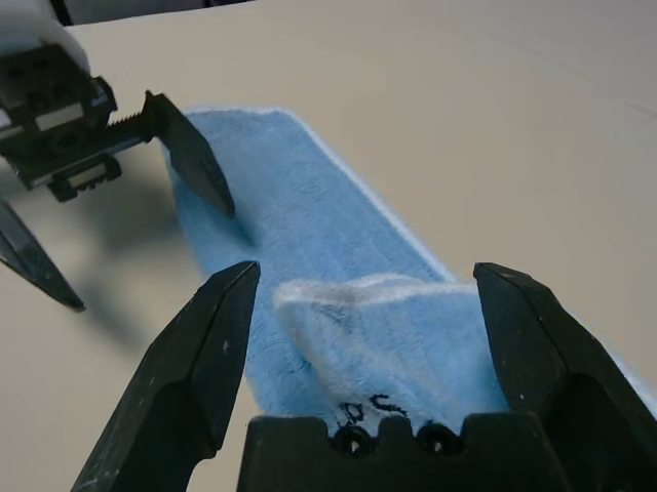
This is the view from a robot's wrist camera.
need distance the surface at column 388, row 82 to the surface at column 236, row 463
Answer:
about 34.7 centimeters
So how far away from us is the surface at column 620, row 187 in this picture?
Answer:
about 28.0 centimeters
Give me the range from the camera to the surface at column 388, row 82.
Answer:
about 38.7 centimeters
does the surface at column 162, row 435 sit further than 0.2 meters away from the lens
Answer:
no
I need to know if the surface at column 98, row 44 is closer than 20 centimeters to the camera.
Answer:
no
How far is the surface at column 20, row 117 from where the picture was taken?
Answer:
about 16.8 centimeters
